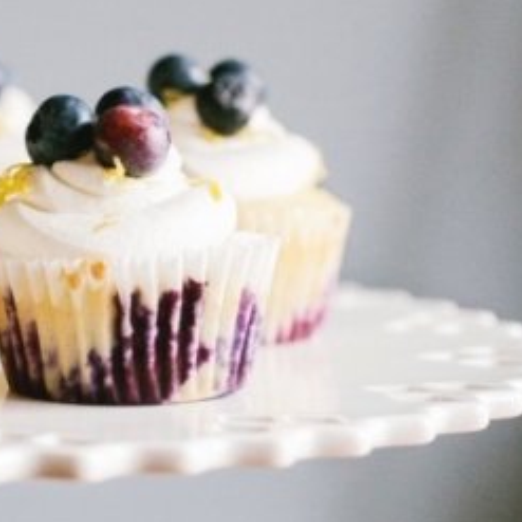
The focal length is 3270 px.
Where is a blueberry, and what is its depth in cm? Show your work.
Location: (132, 138)
Edges: (94, 136), (168, 142)
Apparent size = √((168 - 94)² + (142 - 136)²) = 74 px
Physical size ≈ 1.6 cm
Distance = focal length · physical size / apparent size = 3270 · 1.6 / 74 = 70.7 cm
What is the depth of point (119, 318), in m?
0.70
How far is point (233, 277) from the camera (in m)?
0.71
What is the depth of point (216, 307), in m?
0.71
